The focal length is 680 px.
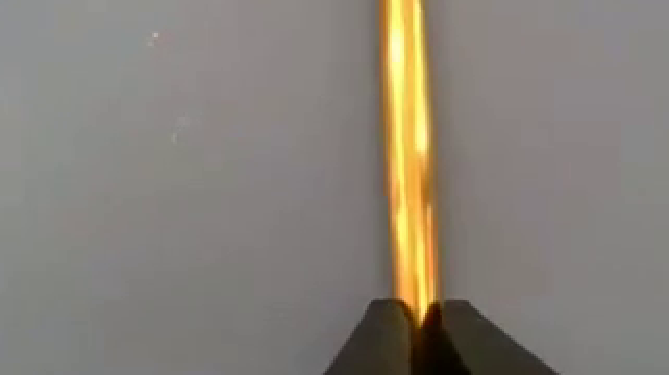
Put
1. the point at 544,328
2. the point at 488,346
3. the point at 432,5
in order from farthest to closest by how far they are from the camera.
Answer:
the point at 432,5 → the point at 544,328 → the point at 488,346

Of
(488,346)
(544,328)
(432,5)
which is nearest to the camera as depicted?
(488,346)

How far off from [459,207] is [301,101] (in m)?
0.036

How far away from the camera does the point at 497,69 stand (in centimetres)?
12.9

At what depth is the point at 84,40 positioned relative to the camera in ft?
0.455

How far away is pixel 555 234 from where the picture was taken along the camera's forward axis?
11.8cm

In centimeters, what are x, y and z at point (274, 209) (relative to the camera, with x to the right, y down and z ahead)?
(-1.1, 0.4, 12.4)

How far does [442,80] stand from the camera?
0.424 feet

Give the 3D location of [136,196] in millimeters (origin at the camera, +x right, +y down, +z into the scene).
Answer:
(-37, 2, 127)

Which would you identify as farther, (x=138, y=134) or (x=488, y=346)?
(x=138, y=134)

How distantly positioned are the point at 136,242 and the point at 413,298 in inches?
2.02

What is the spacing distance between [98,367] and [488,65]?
0.090 metres

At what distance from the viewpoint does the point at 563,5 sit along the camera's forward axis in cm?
13.2

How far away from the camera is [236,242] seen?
0.123 meters

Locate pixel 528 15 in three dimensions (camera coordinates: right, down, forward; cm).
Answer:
(3.7, -3.3, 13.2)

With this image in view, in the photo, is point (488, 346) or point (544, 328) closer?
point (488, 346)

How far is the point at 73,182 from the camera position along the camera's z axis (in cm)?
12.9

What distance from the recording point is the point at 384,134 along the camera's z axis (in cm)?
12.7

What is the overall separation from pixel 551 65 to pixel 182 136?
2.78 inches

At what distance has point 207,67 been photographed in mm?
134

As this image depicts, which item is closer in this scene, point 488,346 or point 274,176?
point 488,346

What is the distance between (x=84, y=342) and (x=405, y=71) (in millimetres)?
76

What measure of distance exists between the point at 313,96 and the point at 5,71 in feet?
0.204
